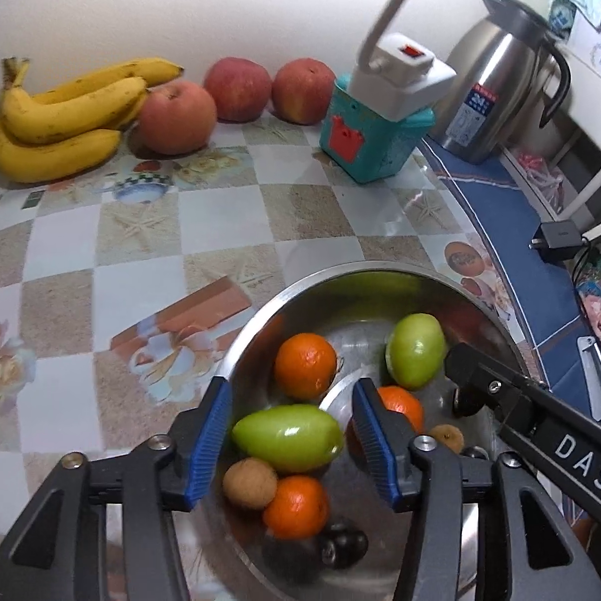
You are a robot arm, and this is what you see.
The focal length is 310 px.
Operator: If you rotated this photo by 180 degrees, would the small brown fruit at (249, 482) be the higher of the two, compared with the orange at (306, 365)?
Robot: yes
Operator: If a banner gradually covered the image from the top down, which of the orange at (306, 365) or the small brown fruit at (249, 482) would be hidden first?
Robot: the orange
